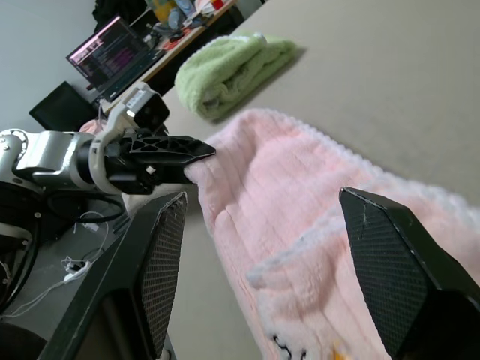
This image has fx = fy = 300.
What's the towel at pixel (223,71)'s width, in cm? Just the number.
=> 14.0
